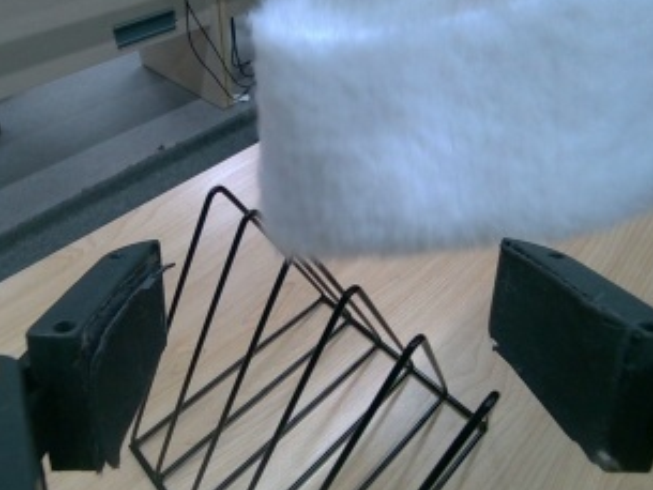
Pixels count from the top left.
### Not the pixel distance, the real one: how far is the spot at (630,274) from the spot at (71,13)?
136.7 cm.

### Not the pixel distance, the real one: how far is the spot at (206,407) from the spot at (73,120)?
166.4 cm.

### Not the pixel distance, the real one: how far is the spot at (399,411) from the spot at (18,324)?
31.8 cm.

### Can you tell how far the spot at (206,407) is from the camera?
33.3 cm.

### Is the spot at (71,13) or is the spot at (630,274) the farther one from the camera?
The spot at (71,13).

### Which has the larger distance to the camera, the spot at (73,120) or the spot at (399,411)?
The spot at (73,120).

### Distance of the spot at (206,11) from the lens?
152.3 cm.

